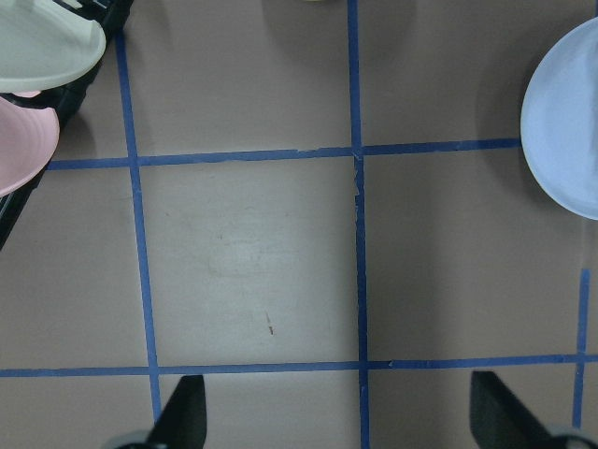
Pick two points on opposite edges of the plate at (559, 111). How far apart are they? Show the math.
True size: about 15.8 cm
Edge pixels: (559, 40), (559, 203)
Size in pixels = 203 - 40 = 163 px
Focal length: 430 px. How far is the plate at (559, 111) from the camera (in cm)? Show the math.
Depth = focal length * true size / size in pixels = 430 * 15.8 / 163 = 41.7 cm
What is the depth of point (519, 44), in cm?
43.5
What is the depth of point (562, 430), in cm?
49.7
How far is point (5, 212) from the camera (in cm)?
45.7
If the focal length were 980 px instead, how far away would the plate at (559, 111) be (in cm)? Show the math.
Depth = focal length * true size / size in pixels = 980 * 15.8 / 163 = 95.0 cm
